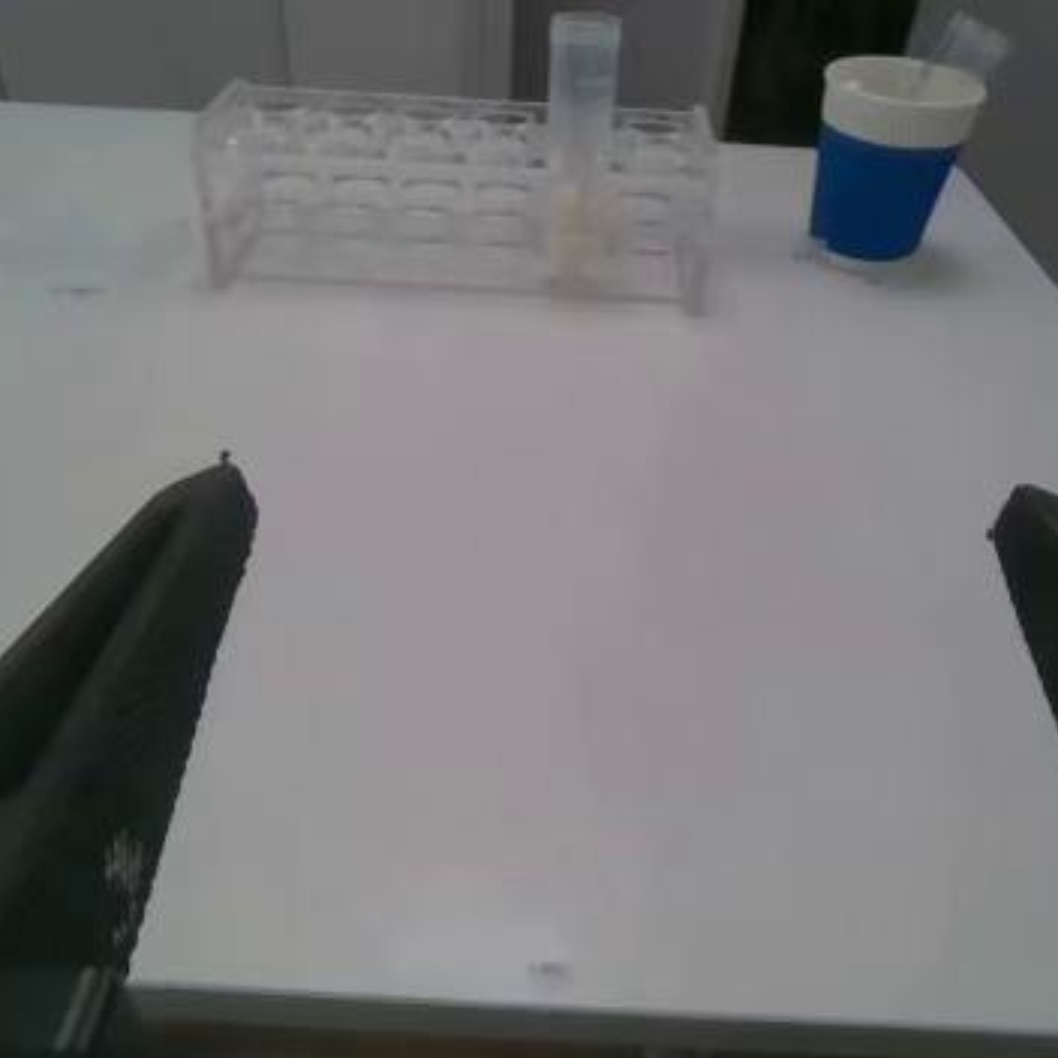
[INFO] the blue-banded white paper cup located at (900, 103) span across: 6.3 centimetres.
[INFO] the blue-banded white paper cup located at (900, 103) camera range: 45.3 centimetres.
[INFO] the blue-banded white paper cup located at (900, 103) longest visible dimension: 10.2 centimetres.
